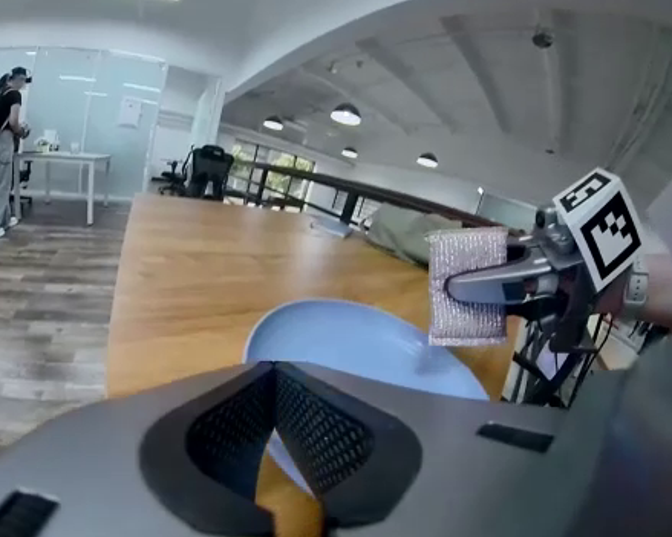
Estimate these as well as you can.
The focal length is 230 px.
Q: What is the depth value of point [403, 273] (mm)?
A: About 681 mm.
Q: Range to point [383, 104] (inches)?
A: About 187.9 in.
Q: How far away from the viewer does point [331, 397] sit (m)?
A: About 0.079 m.
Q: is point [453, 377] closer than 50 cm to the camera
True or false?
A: True.
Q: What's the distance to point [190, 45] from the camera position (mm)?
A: About 2106 mm.
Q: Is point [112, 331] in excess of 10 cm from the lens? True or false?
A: True.
